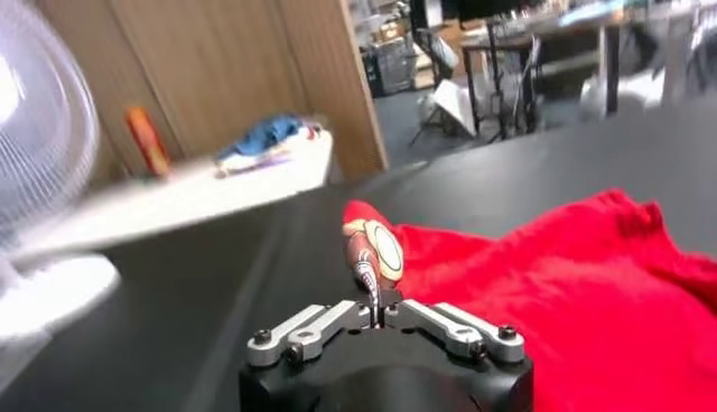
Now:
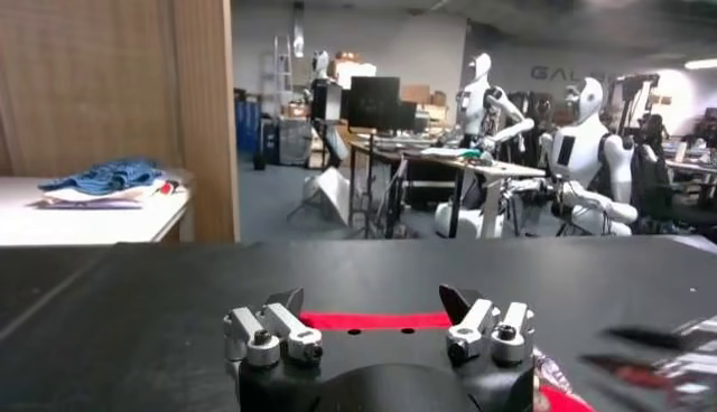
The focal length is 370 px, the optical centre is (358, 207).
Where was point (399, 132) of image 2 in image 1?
[514, 13]
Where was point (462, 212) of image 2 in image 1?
[621, 81]
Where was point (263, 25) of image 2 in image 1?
out of view
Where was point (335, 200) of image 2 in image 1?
[457, 114]
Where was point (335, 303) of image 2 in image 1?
[565, 201]
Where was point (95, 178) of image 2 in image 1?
[252, 140]
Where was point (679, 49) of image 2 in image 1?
out of view
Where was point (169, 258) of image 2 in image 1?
[352, 193]
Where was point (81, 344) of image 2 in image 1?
[319, 285]
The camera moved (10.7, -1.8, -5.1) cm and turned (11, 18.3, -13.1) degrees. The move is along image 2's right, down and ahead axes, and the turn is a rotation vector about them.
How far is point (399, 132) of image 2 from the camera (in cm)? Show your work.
Match in image 1: (514, 13)
Lens distortion: small
Without the rotation = (514, 13) rotated by (-11, -18.3, 13.1) degrees = (408, 129)
Disparity in x = 408 − 399 = 9 px, too small to triangulate
Depth ≈ 413.3 cm
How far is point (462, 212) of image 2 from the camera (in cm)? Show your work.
Match in image 1: (621, 81)
Lens distortion: small
Without the rotation = (621, 81) rotated by (-11, -18.3, 13.1) degrees = (477, 208)
Disparity in x = 477 − 462 = 15 px
Pixels from centre = 477 − 358 = 119 px
Depth = (focal length × move right − pixels from centre × move ahead) ÷ disparity = (370 × 10.7 − 119 × (-5.1)) ÷ 15 = (3959 − (-606.9)) ÷ 15 = 4565.9 ÷ 15 = 304.4 cm
